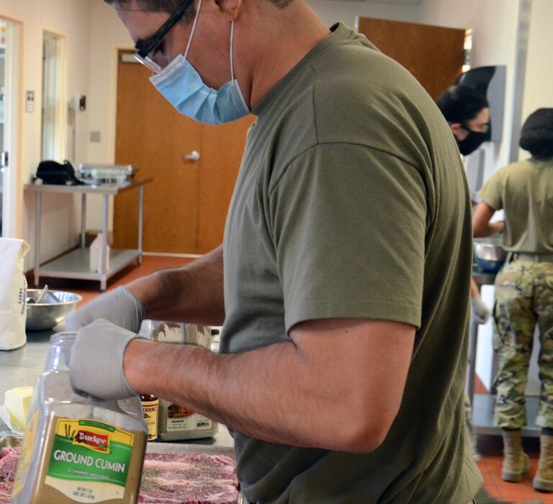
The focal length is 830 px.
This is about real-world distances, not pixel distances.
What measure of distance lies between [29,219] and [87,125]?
202 cm

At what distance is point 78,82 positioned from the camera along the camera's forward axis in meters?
8.31

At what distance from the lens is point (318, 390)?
81cm

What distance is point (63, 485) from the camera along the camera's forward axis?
0.97 meters

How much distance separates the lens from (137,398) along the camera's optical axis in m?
1.12

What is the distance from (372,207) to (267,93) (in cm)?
28

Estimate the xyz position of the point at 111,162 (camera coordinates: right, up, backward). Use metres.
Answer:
(-1.77, 0.97, -8.94)

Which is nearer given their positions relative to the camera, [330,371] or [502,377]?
[330,371]

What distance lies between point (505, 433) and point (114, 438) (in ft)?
9.67

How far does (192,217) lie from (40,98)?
7.89 ft

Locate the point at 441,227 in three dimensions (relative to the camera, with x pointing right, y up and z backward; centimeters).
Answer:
(18, 3, -92)

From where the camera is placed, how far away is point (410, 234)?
2.69 feet

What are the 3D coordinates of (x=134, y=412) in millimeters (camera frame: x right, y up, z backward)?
(-188, -212, -1097)

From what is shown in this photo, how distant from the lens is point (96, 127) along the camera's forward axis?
8.85 m

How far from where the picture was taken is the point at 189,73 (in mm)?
1128

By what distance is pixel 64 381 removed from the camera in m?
1.11

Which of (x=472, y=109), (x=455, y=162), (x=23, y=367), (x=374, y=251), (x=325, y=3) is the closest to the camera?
(x=374, y=251)

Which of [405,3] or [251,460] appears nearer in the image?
[251,460]

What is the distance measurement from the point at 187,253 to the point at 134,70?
6.74 feet

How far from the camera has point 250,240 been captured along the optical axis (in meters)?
0.94

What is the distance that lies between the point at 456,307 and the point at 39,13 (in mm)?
6800

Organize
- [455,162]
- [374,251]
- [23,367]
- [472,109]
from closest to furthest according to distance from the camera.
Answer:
[374,251] → [455,162] → [23,367] → [472,109]

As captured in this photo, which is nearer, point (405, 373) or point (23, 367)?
point (405, 373)
